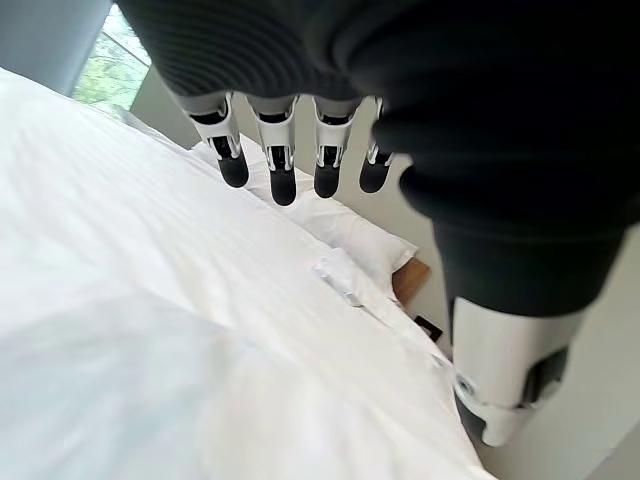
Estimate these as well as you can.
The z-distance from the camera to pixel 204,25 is 7.2 centimeters.
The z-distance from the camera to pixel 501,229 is 6.8 centimeters.
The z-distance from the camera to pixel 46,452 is 15.0 centimeters.
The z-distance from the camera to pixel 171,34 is 7.7 centimeters.
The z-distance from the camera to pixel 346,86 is 9.1 centimeters.
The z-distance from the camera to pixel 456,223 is 7.3 centimeters.
